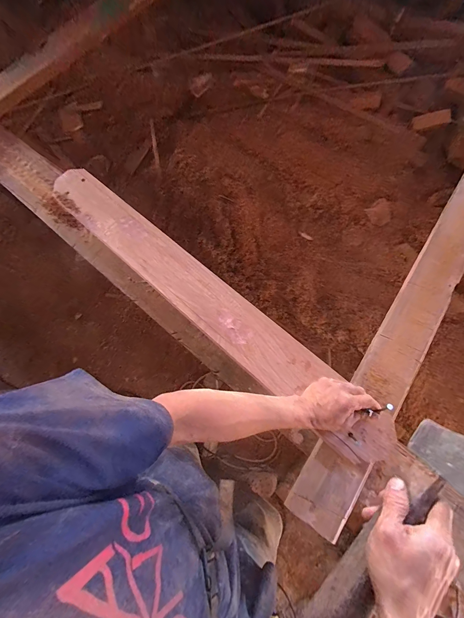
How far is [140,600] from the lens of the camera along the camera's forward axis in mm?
248

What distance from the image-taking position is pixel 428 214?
1.04 metres

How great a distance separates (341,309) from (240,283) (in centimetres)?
34.3

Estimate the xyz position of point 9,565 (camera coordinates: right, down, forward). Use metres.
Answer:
(-0.130, 0.150, 0.170)

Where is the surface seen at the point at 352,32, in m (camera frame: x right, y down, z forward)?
(0.439, -1.005, 1.055)

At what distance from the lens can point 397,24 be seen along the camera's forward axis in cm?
100.3

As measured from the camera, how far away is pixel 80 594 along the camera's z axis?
0.20 m

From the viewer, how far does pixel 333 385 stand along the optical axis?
48.5cm

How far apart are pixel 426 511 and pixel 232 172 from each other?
108.5 centimetres

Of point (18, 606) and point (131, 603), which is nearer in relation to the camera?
point (18, 606)

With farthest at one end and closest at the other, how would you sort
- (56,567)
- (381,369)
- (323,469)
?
(381,369) → (323,469) → (56,567)

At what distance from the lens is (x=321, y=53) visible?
3.583 ft

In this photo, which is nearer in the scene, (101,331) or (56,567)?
(56,567)

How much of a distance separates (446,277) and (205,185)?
0.80 meters

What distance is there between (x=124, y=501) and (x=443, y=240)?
31.68 inches

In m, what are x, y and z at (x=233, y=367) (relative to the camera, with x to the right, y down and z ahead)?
(0.004, 0.128, 0.634)

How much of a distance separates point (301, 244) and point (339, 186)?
0.771 feet

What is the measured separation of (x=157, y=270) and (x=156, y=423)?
1.278ft

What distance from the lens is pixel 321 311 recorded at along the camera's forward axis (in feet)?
3.13

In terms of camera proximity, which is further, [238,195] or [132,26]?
[132,26]

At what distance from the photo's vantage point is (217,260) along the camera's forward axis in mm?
1045

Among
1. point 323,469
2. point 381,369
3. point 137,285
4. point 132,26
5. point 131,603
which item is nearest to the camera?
point 131,603

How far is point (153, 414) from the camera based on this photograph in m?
0.32
